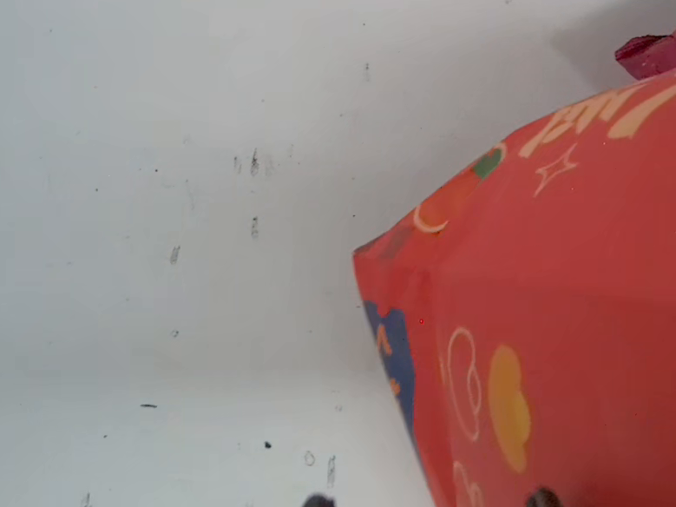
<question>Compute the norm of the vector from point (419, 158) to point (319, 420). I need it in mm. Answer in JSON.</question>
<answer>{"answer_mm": 142}</answer>
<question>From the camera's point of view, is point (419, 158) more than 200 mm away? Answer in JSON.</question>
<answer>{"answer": true}</answer>
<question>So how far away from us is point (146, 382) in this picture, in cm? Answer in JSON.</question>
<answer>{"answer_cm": 28.9}</answer>
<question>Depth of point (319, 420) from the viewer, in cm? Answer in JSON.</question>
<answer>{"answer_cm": 28.0}</answer>
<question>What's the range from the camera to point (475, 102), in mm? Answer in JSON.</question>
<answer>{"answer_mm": 346}</answer>
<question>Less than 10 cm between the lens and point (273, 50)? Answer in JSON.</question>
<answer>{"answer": false}</answer>
